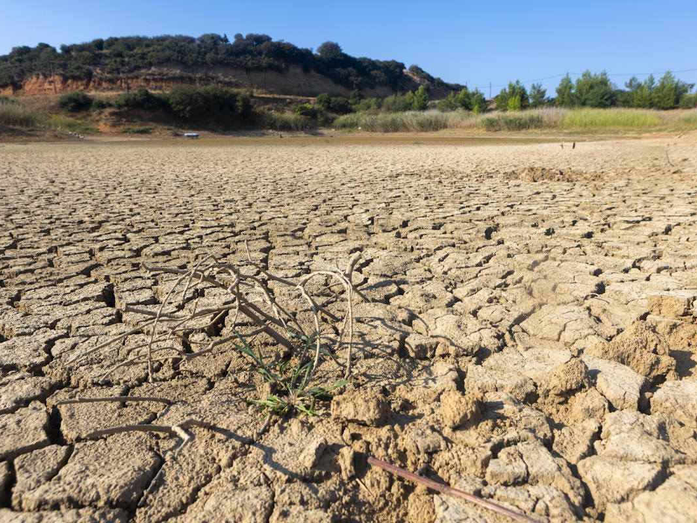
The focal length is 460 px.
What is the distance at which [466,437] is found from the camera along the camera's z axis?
144 centimetres

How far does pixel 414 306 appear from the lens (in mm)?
2432

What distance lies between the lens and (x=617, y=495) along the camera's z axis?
1218 mm

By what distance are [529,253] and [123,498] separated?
2829 mm

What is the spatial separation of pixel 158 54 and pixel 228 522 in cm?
5167

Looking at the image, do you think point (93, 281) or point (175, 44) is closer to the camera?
point (93, 281)

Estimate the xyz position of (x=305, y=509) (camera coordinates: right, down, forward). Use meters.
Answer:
(-0.11, 0.65, 1.20)

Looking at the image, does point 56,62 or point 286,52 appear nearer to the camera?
point 56,62

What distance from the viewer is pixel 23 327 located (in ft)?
7.17

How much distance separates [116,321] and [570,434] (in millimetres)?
2049

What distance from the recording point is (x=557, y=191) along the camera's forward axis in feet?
17.9

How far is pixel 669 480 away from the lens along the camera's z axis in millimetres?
1222

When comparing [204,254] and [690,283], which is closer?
[690,283]

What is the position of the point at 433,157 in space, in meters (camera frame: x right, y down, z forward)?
(1.82, -2.23, 9.84)

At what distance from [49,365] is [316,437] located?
1200mm

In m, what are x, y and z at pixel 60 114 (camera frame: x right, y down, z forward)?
(-17.11, -8.71, 27.10)

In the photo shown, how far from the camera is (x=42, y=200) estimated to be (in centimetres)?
520

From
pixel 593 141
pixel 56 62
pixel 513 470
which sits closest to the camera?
pixel 513 470

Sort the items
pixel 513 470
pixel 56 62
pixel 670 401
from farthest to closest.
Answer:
pixel 56 62
pixel 670 401
pixel 513 470

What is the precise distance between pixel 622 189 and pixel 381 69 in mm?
62328

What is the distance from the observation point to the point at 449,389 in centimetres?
169

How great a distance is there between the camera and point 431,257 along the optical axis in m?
3.20

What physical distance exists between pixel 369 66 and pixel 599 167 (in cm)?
6029
